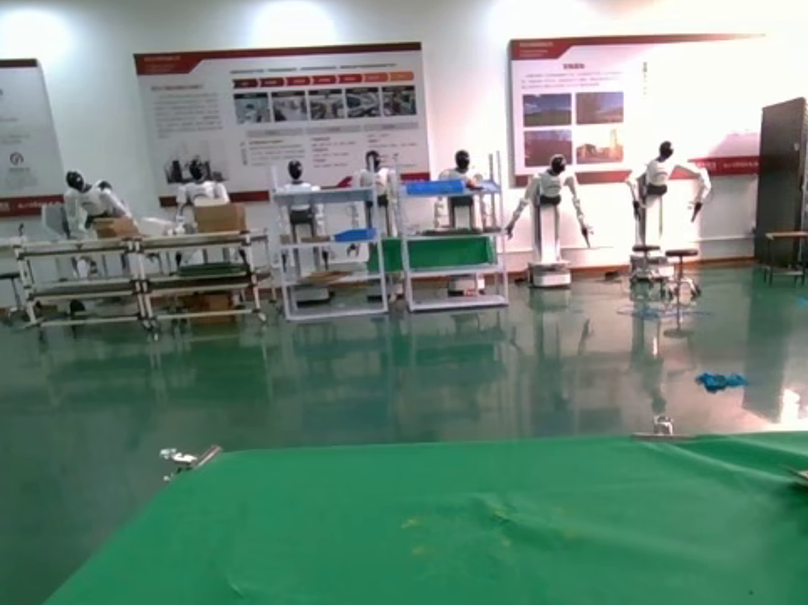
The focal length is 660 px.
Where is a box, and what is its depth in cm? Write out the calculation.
Position in the image: (225, 218)
Edges: (195, 217), (245, 217)
Size in pixels = 245 - 195 = 50 px
Real size: about 38.0 cm
Distance from the camera = focal length * real size / size in pixels = 660 * 38.0 / 50 = 501.6 cm
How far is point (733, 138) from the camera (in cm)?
606.1
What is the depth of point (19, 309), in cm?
563.8
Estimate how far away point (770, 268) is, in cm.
583.7
